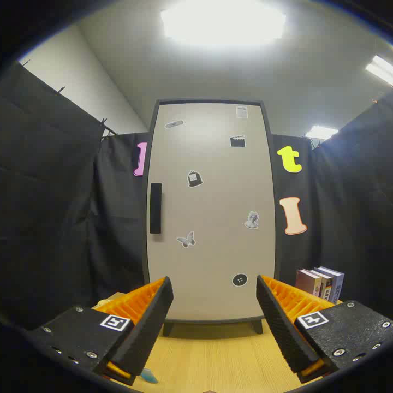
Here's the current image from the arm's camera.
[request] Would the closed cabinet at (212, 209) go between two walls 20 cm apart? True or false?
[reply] False.
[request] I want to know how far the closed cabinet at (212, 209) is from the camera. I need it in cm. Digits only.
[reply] 44.3
